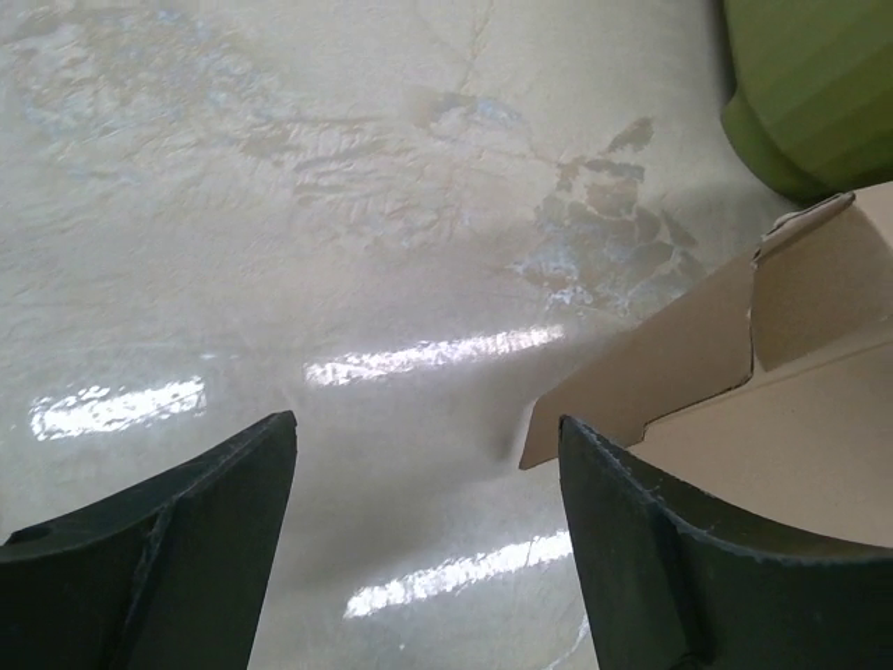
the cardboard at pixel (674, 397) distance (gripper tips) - 0.074m
